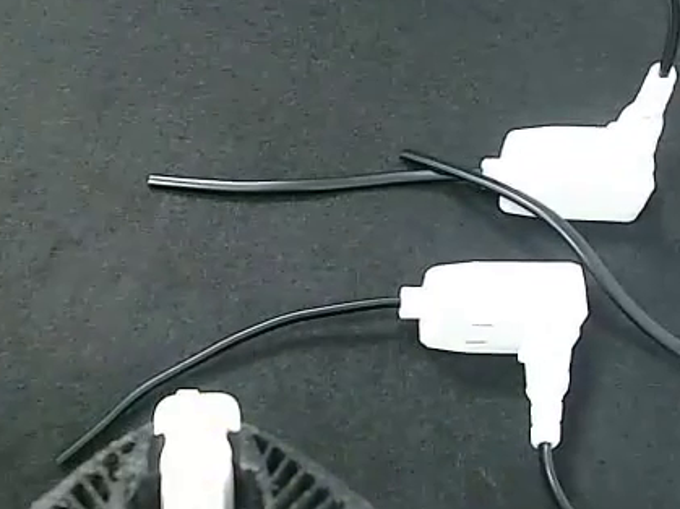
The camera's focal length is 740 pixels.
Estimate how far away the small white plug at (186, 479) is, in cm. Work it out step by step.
Actual span ≈ 1.2 cm
Edges: (159, 479), (232, 479)
Span in the image = 232 − 159 = 73 px
Distance from the camera = focal length × actual span ÷ span in the image = 740 × 1.2 ÷ 73 = 12.2 cm
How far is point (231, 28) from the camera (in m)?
0.33
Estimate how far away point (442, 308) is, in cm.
24.0
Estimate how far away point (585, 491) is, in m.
0.23
